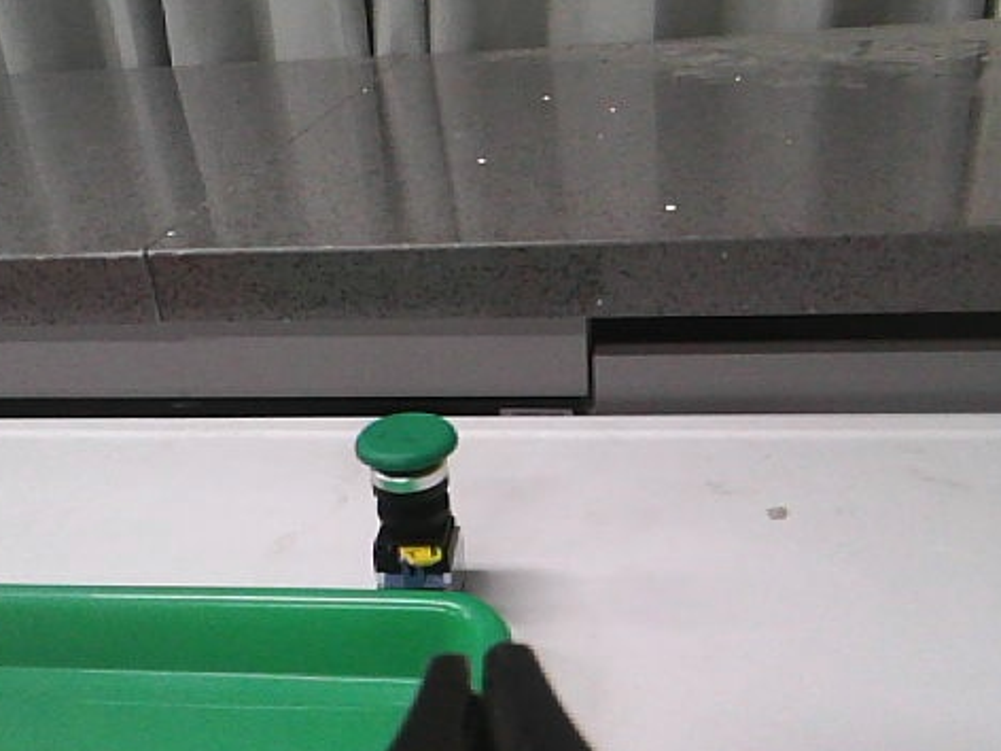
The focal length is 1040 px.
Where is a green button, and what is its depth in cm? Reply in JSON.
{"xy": [408, 442], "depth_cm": 38.4}
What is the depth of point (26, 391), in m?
0.60
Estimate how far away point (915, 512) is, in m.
0.46
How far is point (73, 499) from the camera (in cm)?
51.8
